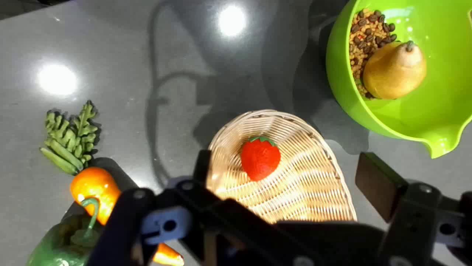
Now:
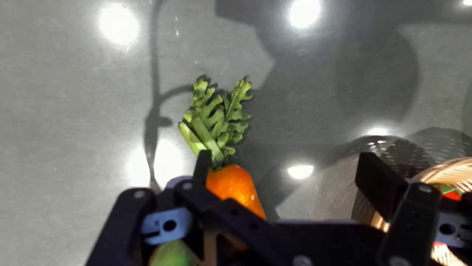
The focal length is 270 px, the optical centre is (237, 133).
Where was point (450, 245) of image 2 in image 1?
on the gripper
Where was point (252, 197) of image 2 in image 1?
[106, 185]
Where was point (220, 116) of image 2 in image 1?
[71, 134]
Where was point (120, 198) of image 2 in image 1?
on the gripper
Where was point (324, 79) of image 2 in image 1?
[150, 86]
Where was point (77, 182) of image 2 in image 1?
out of view
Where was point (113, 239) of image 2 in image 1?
on the gripper
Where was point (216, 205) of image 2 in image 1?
on the gripper
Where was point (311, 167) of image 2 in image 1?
[163, 152]
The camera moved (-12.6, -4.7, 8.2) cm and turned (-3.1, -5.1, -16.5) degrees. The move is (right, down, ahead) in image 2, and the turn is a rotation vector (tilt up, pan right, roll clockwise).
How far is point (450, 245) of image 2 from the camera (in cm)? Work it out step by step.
Match in image 1: it moves with the camera, so can't triangulate
Depth by eye ≈ 11.6 cm
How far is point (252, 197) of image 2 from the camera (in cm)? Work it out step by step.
Match in image 1: (106, 185)
Lens distortion: small
With the camera's turn undone = (106, 185) rotated by (3.1, 5.1, 16.5) degrees = (128, 134)
Parallax in x = 128 - 252 = -124 px
Pixels from centre = 128 - 237 = -109 px
Depth = (focal length × move right - pixels from centre × move ahead) / parallax = (270 × (-12.6) - (-109) × 8.2) / (-124) = (-3402 - (-893.8)) / (-124) = -2508.2 / (-124) = 20.2 cm
